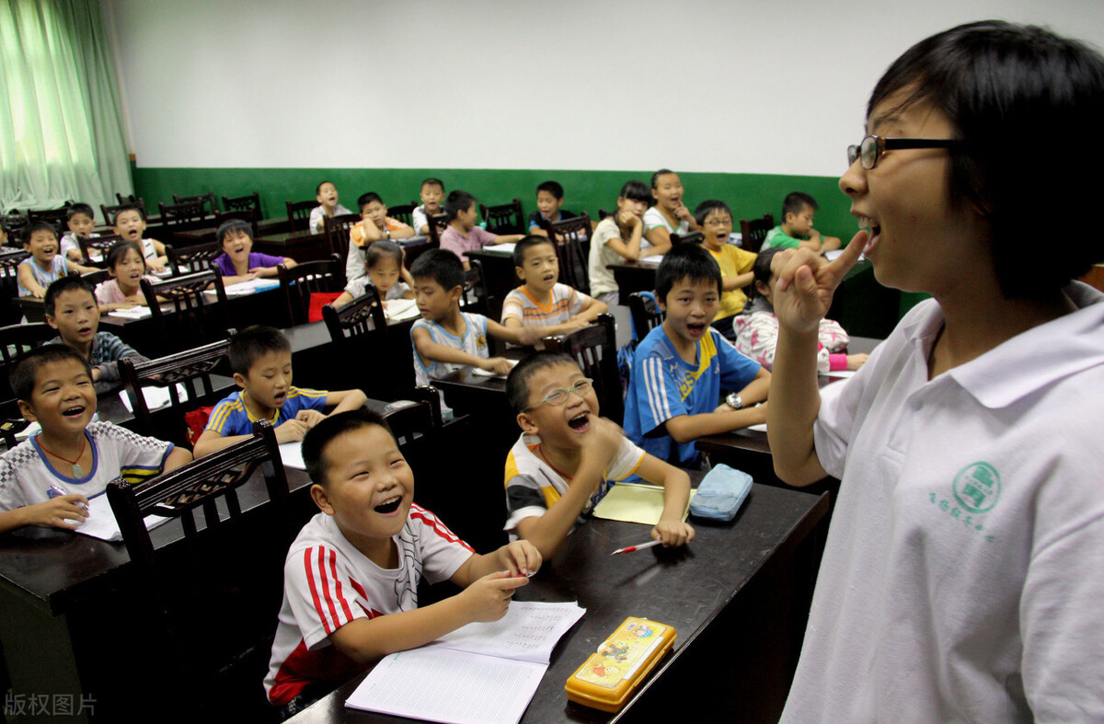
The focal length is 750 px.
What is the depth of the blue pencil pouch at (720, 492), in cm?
147.1
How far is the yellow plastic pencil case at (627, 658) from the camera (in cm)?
101.6
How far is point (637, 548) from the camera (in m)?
1.347
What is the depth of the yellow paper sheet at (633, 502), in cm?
152.1
